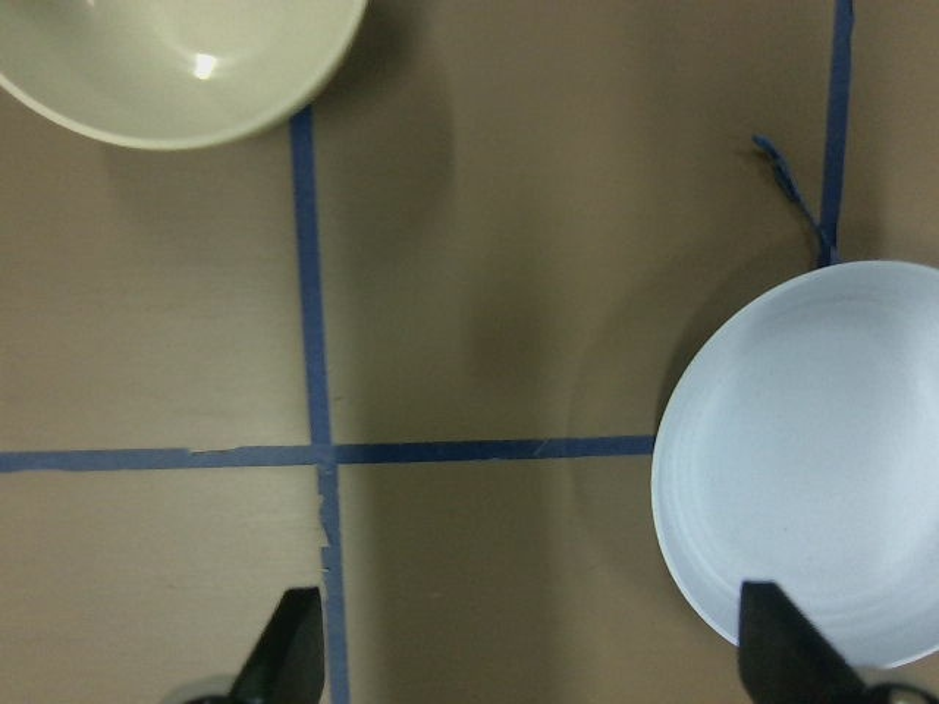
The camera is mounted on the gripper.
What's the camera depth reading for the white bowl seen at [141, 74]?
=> 27.4 centimeters
